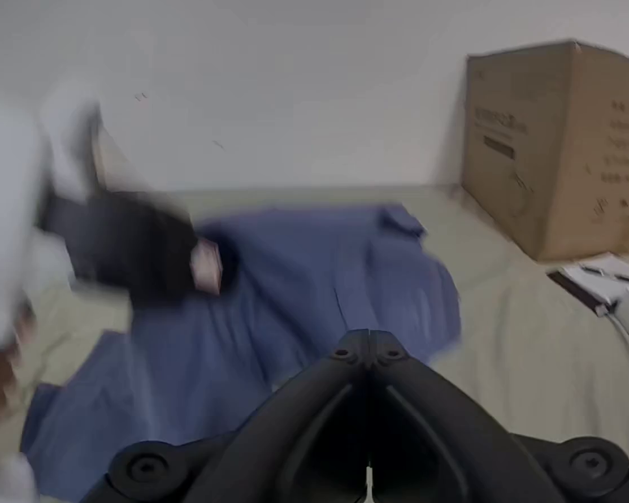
How far apart are pixel x=592, y=386 and pixel x=532, y=402 in real space, point to point, in centimetres? Answer: 10.4 centimetres.
From where this photo was taken, how far away is pixel x=592, y=386, in centimetres? Answer: 31.1 centimetres.
What is the depth value of pixel x=202, y=115, in centimetres? Answer: 108.5 centimetres.
Compare pixel x=447, y=57 with pixel x=532, y=402: which one is closer to the camera? Answer: Pixel x=532, y=402.
Please report the distance between the lens and pixel x=398, y=89. (Unit: centimetres) Answer: 97.9 centimetres.
Which has more distance from the camera: pixel x=465, y=313 or pixel x=136, y=105? Answer: Pixel x=136, y=105.
